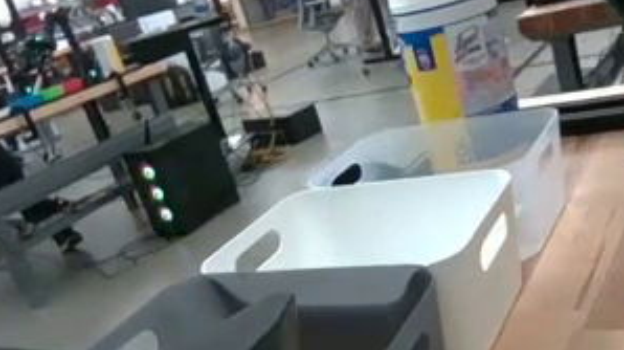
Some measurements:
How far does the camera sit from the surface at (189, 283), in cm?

Approximately 46.0 centimeters

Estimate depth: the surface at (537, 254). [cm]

Approximately 51.1 centimeters

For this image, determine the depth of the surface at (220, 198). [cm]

Approximately 376.1 centimeters

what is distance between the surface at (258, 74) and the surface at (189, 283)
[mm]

Approximately 5543 millimeters

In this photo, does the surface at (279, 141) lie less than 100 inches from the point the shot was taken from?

No

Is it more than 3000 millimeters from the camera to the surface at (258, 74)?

Yes

